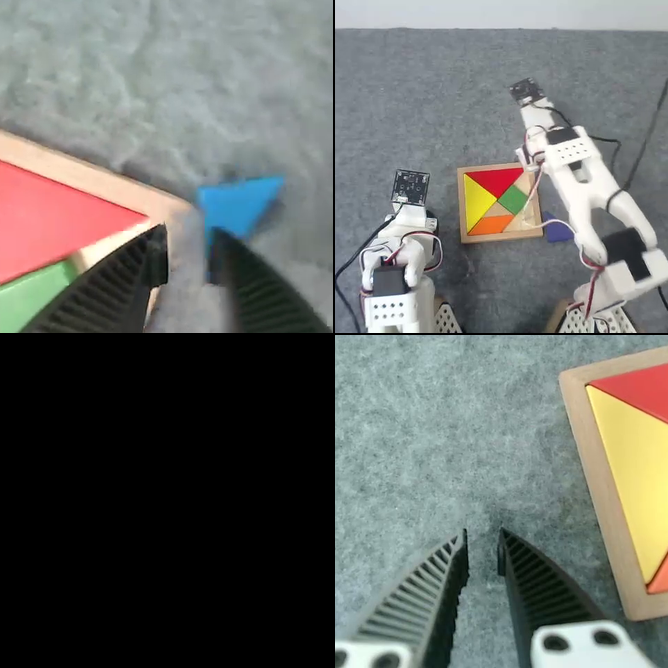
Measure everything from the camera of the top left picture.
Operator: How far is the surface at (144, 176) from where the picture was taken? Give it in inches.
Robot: 6.2 inches
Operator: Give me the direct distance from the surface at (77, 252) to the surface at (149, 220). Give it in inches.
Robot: 1.3 inches
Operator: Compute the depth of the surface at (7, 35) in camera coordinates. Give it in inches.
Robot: 6.1 inches
